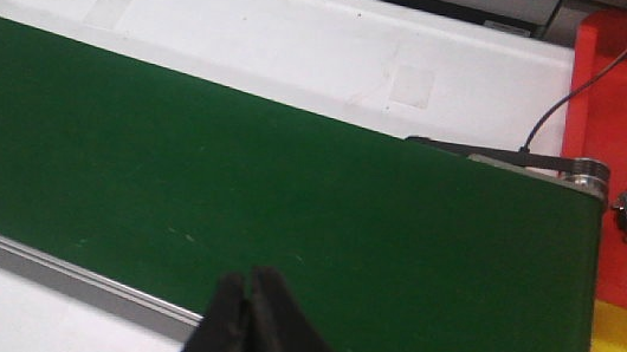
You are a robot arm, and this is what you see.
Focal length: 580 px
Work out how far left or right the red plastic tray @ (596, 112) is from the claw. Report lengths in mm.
right 264 mm

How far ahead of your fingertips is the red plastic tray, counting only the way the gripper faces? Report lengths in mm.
337 mm

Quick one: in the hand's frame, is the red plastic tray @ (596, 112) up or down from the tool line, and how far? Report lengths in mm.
down 55 mm

